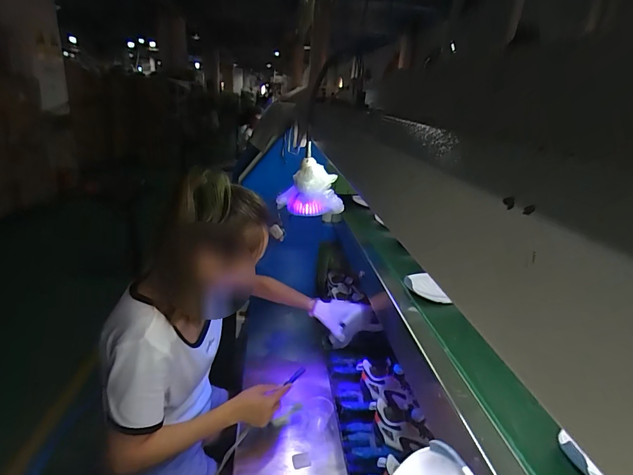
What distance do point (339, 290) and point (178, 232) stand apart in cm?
79.9

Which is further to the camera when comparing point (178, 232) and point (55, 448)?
point (55, 448)

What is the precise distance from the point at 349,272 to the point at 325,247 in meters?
0.130

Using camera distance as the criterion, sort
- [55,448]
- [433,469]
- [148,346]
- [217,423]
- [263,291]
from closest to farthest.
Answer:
[433,469]
[148,346]
[217,423]
[263,291]
[55,448]

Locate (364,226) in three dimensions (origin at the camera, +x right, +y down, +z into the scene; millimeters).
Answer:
(152, -34, 1202)

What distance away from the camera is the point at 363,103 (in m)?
0.685

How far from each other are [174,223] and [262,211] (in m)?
0.175

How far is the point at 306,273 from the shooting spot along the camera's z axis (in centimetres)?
152.5

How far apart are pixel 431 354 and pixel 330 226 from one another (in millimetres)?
824

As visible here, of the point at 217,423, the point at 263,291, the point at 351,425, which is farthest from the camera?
the point at 263,291

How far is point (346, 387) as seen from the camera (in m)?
1.055

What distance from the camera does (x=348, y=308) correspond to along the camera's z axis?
3.635ft

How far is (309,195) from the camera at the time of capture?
2.671ft

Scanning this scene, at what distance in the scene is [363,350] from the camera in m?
1.259

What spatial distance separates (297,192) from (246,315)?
0.723 m

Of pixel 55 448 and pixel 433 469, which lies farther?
pixel 55 448

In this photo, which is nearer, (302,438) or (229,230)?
(229,230)

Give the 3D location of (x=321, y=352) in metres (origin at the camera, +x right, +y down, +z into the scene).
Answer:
(0.019, 0.431, 1.425)

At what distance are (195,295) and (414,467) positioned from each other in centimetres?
51.5

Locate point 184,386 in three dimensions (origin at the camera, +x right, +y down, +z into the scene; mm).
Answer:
(-286, 323, 826)

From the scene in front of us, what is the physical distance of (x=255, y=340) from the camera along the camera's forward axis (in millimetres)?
1480

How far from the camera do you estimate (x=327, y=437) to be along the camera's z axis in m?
0.858

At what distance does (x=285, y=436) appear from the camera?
33.58 inches
